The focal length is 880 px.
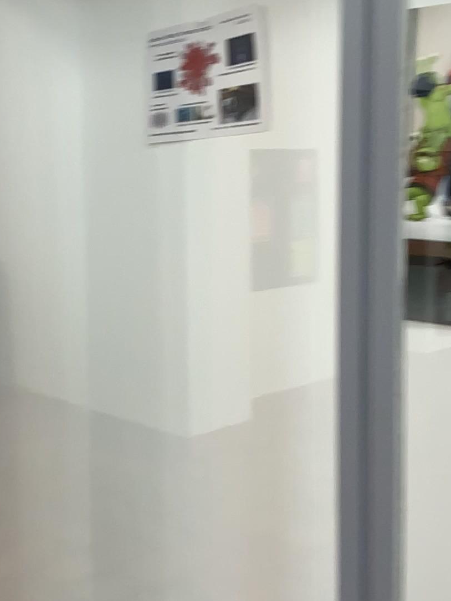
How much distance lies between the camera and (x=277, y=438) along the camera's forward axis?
1.59m

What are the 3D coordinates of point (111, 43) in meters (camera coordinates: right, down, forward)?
(-0.23, -0.52, 1.77)

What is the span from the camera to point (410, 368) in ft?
4.48

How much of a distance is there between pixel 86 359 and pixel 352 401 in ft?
3.39

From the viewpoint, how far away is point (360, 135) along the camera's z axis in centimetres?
91

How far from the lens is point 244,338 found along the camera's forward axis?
162 cm

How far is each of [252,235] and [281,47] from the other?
0.33 m

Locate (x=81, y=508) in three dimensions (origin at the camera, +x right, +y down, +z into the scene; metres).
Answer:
(-0.31, 0.45, 1.93)

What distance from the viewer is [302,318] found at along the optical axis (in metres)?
1.51

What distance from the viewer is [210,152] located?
5.32 ft

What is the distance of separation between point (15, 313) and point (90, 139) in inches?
15.7

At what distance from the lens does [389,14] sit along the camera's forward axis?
0.88 meters

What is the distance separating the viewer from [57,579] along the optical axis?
1.90 meters

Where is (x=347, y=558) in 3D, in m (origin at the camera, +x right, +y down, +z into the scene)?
(0.13, 0.29, 1.00)

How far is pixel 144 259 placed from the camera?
5.86 ft

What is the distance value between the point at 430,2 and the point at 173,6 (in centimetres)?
56
